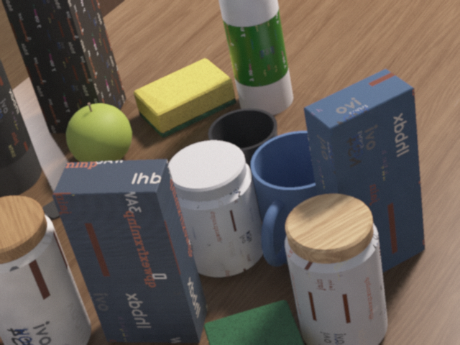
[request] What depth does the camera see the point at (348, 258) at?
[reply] The camera is 720 mm from the point at (348, 258).
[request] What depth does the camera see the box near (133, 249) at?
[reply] The camera is 769 mm from the box near (133, 249).
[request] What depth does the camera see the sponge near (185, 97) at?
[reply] The camera is 1067 mm from the sponge near (185, 97).
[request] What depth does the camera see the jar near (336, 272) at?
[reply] The camera is 723 mm from the jar near (336, 272).
